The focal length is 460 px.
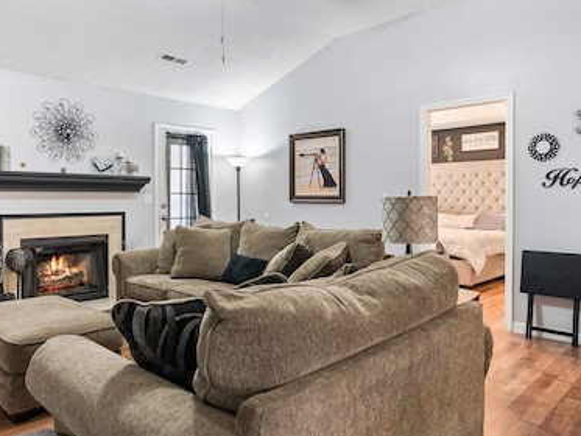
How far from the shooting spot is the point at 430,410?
1397 millimetres

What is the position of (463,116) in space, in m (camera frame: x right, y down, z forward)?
(2.66, -1.58, 7.16)

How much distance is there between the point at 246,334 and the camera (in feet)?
3.08

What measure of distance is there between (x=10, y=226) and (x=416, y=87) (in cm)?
410

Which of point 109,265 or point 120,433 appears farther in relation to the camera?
point 109,265

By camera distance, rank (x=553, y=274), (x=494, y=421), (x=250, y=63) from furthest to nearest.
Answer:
(x=250, y=63), (x=553, y=274), (x=494, y=421)

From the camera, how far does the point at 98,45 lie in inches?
169

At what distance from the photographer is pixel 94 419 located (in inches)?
43.0

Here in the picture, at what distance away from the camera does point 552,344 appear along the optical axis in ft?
12.0

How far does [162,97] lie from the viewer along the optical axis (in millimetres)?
5522

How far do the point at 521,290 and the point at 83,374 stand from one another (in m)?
3.58

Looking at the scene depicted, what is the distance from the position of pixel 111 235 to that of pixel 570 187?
14.5 ft

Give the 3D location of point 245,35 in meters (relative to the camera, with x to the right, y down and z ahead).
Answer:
(-0.46, -1.85, 4.62)

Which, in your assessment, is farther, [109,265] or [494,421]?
[109,265]

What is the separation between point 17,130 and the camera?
4.40 meters

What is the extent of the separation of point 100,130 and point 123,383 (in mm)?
4425

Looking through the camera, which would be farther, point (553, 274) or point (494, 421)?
point (553, 274)

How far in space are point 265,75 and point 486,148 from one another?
3.68 meters

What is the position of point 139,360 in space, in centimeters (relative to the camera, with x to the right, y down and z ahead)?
(-40, 38, 124)

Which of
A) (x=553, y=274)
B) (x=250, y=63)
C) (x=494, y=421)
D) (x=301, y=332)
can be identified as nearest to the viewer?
(x=301, y=332)

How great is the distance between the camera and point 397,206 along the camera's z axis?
284 cm

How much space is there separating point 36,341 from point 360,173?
11.5 feet

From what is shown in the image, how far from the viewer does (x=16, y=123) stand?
4.38m
